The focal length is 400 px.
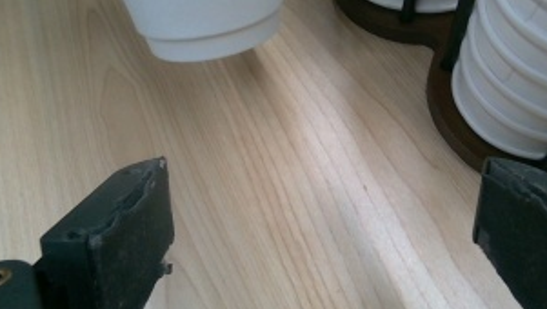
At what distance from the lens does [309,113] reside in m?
0.204

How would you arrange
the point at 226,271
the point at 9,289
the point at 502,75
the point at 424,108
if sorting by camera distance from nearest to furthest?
1. the point at 9,289
2. the point at 502,75
3. the point at 226,271
4. the point at 424,108

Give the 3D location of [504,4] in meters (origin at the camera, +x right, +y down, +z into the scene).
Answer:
(0.077, -0.050, 0.128)

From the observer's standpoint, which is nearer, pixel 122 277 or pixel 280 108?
pixel 122 277

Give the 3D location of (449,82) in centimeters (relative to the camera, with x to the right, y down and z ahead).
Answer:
(8.5, -3.5, 18.6)

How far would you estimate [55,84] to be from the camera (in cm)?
24.4

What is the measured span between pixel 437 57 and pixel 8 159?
0.235m

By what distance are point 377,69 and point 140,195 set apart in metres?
0.163

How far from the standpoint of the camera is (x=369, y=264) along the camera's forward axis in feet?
0.540

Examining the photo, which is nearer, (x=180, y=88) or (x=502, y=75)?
(x=502, y=75)

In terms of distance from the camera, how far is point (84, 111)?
23.0 cm

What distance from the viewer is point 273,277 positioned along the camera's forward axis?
16.9cm

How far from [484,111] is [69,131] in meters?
0.211

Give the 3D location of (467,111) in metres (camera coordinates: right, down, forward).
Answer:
(0.086, -0.019, 0.171)

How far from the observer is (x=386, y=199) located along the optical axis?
17.7 cm

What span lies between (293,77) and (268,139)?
4.0 cm

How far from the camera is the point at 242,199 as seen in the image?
18.8cm

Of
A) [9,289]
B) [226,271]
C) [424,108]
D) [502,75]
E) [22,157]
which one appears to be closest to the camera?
[9,289]

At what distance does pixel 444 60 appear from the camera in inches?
7.36

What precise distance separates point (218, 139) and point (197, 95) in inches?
1.28

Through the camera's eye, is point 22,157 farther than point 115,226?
Yes

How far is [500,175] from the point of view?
83 millimetres

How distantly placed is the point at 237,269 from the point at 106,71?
0.486 feet
